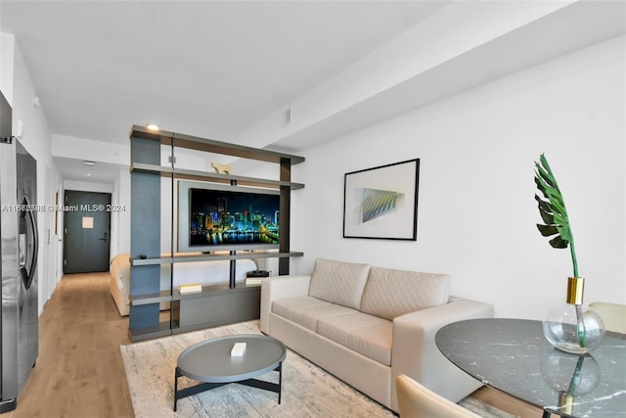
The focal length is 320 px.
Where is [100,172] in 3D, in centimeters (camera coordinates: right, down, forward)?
(-443, -75, 659)

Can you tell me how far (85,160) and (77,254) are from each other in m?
3.42

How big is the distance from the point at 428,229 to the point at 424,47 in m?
1.49

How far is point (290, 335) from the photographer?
119 inches

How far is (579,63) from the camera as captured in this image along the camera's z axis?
6.64 ft

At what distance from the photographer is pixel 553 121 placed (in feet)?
7.02

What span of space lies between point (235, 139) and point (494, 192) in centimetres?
400

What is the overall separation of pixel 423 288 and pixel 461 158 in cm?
113

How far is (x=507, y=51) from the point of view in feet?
6.59

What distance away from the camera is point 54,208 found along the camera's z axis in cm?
548

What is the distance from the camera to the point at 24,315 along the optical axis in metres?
2.23

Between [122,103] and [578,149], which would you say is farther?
[122,103]

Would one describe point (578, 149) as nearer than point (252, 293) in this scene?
Yes

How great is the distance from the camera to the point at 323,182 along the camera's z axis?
4168 millimetres

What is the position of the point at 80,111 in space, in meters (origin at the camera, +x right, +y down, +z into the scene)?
(-3.02, -1.27, 4.11)

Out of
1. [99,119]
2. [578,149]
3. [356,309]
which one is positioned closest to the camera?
[578,149]

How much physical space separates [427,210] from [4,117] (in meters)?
3.24

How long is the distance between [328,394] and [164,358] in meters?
1.52

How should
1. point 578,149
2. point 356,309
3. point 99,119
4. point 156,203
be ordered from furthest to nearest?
point 99,119
point 156,203
point 356,309
point 578,149

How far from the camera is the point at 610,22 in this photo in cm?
173

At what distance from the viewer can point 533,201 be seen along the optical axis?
2.23m

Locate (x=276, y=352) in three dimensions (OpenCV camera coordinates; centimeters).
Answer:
(-26, 103, 226)

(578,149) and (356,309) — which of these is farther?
(356,309)
